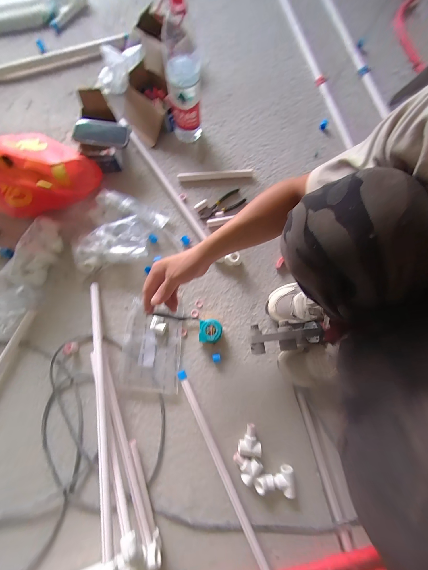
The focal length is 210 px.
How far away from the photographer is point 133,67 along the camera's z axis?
681mm

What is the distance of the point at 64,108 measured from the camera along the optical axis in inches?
29.75

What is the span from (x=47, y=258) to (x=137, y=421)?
52.1cm

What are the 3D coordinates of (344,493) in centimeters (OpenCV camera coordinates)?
(32.5, 52.2, 52.7)

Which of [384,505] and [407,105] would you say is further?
[407,105]

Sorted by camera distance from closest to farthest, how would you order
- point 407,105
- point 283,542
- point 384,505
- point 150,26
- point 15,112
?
point 384,505, point 407,105, point 283,542, point 150,26, point 15,112

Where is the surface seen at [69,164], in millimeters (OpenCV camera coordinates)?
(-394, -329, 574)

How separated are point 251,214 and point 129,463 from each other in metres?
0.628

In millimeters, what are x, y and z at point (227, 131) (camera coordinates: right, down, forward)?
(49, -538, 739)

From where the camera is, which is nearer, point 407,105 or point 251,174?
point 407,105

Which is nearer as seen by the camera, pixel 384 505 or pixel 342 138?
pixel 384 505

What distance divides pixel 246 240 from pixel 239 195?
0.344 meters

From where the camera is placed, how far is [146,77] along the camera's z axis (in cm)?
73.0

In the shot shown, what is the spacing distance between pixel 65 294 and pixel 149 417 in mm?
426

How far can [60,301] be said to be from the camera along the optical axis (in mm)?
619

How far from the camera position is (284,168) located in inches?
28.23

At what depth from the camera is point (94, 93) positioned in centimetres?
63.0

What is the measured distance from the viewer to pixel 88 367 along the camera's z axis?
571 millimetres

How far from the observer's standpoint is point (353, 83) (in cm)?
81.2

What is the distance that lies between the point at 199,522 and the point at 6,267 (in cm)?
84.8

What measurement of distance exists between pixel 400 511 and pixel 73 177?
826 millimetres

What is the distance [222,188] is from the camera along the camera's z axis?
68.8 cm

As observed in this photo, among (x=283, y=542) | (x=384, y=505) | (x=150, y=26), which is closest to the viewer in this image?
(x=384, y=505)
